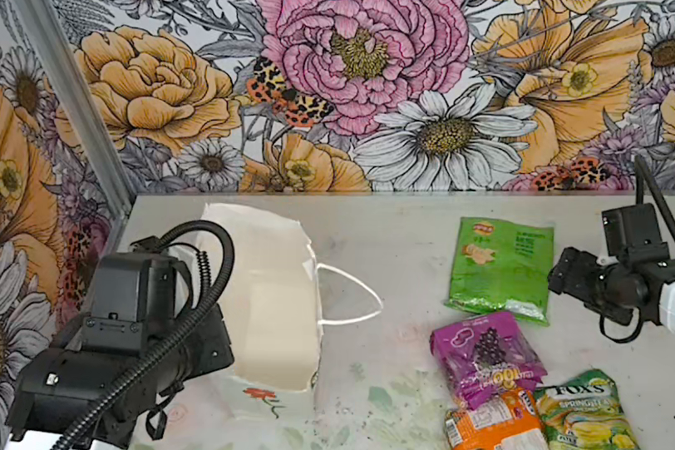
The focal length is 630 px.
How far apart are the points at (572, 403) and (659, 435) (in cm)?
13.8
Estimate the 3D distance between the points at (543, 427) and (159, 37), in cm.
83.7
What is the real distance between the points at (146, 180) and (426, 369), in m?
0.68
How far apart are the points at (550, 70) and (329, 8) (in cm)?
37.9
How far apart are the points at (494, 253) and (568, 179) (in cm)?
25.9
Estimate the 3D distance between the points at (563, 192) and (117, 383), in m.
1.02
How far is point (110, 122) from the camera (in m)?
1.13
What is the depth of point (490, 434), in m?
0.89
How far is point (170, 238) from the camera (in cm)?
60.1
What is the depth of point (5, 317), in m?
0.90
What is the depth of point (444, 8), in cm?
98.2
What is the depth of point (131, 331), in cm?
49.9
